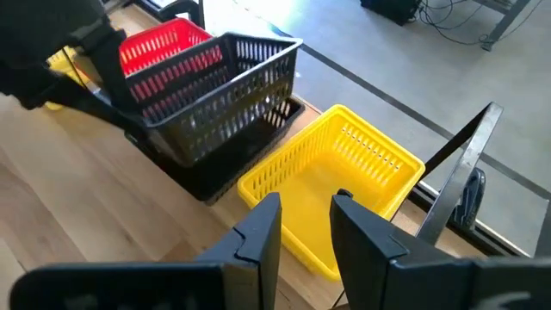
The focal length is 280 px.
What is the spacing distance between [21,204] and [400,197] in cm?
40.8

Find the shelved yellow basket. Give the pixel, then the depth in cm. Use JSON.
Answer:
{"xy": [336, 184], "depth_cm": 32.8}

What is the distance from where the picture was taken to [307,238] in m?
0.29

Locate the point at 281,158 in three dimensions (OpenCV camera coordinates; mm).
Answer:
(1, 1, 271)

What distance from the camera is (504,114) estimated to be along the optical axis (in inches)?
76.45

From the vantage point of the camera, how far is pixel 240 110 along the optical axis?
0.893ft

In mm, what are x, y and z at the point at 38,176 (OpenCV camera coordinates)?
(-294, 24, 336)

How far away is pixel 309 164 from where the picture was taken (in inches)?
13.16

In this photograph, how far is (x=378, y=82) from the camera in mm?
1972

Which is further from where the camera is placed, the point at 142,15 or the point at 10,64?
the point at 142,15

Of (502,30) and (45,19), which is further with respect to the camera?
(502,30)

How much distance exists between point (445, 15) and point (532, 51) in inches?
32.14

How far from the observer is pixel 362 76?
1.99 meters

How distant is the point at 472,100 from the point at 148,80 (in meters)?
2.30

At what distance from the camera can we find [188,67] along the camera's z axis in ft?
1.02

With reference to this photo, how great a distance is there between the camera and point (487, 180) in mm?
1569

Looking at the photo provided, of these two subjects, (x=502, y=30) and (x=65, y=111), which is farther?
(x=502, y=30)

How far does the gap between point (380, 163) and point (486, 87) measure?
2.38m
